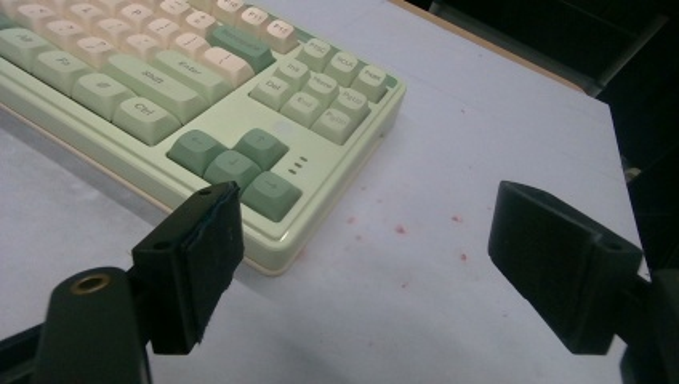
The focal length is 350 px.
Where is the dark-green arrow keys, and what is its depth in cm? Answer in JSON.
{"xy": [236, 164], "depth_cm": 14.4}
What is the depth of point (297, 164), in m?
0.16
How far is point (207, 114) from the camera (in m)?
0.17
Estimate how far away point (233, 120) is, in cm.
16.9
